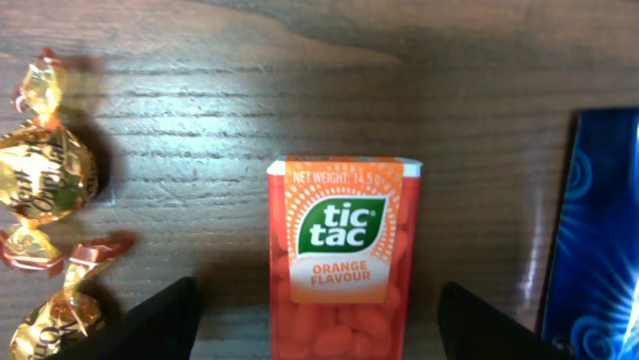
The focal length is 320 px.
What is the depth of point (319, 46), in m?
0.089
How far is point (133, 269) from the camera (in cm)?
9.7
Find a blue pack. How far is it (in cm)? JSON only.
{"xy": [599, 240], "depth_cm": 8.3}
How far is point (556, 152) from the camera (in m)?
0.098
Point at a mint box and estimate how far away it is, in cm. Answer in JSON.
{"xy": [343, 249], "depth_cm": 7.9}
